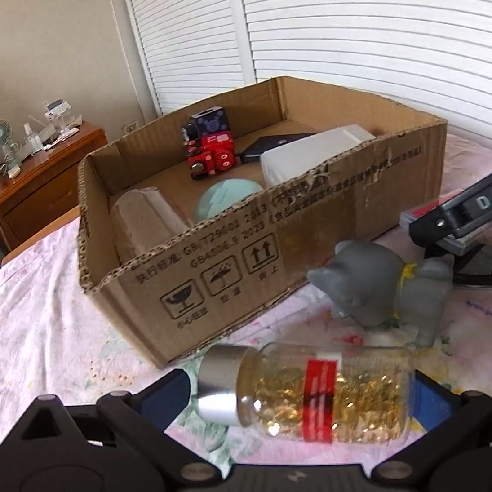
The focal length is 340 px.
Q: Tell me how wide the capsule bottle is.
a: 6 cm b: 11 cm c: 17 cm d: 4 cm
A: d: 4 cm
